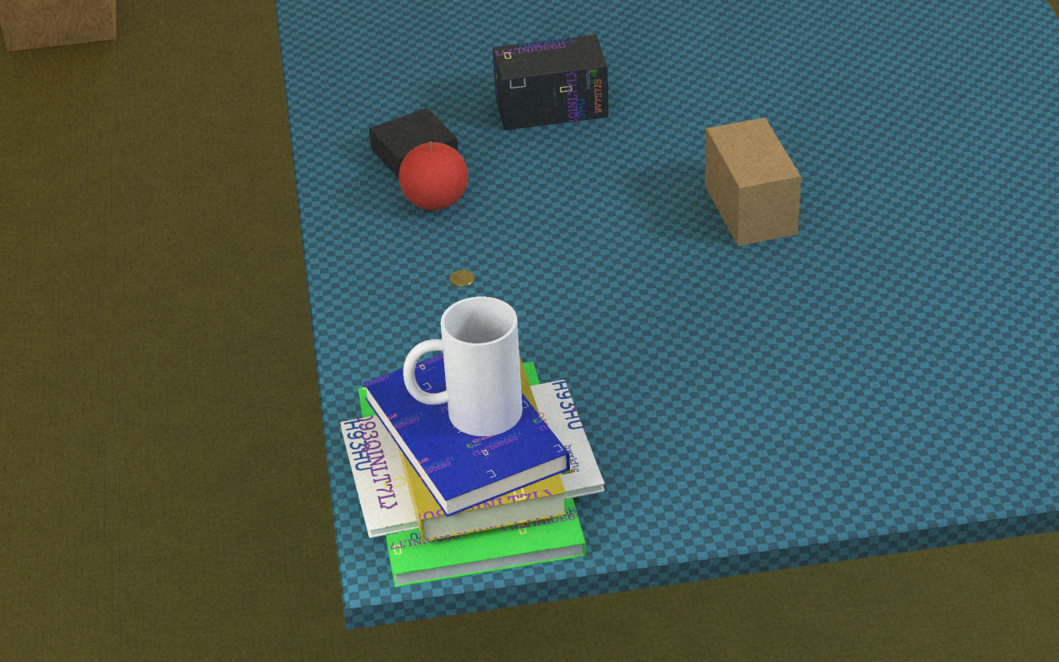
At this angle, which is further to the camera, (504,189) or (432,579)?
(504,189)

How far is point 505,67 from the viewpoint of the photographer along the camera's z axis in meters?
2.359

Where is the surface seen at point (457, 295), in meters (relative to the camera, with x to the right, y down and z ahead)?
(-0.072, -0.035, 2.168)

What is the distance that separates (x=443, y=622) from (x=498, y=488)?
113.2cm

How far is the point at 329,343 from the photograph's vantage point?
83.44 inches

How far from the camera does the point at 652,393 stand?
6.708ft

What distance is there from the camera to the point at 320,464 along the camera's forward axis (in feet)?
10.543

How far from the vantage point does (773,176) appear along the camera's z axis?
85.56 inches

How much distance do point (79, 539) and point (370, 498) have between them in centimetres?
131.2

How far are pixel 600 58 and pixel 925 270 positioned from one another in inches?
17.44

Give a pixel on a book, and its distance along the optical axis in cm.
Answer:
[460,454], 188.3 cm

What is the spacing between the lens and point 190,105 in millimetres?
3957

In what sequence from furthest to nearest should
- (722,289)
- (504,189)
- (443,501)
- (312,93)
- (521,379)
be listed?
(312,93) > (504,189) > (722,289) > (521,379) > (443,501)

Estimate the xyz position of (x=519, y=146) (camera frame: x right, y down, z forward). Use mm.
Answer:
(-11, -202, 2362)

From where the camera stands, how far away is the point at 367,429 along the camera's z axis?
198.3 centimetres

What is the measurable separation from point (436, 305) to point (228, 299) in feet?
4.655

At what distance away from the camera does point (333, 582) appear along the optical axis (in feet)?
9.937

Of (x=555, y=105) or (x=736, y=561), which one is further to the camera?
(x=555, y=105)
